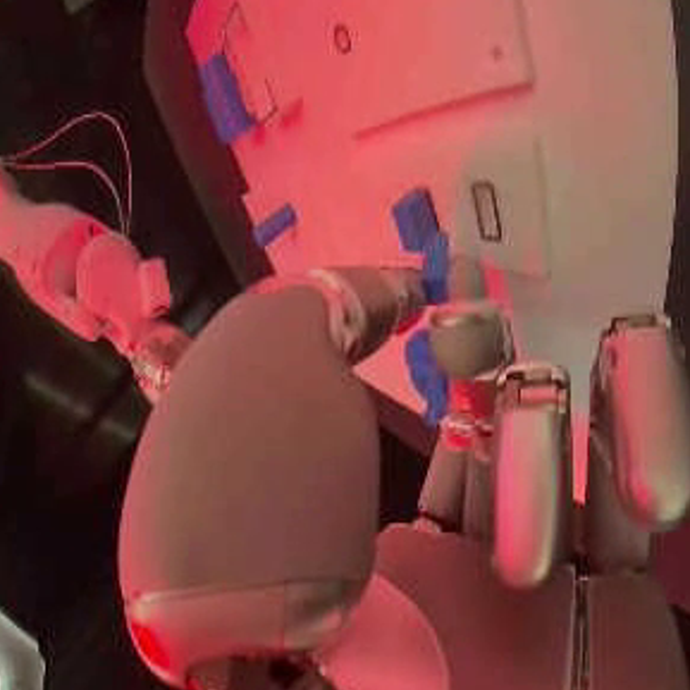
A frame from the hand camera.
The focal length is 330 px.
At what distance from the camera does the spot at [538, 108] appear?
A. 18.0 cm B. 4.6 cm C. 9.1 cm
C.
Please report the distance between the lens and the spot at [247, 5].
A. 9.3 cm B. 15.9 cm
B.
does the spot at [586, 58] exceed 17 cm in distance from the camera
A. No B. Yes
A.
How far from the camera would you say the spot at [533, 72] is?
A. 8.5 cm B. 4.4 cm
A.
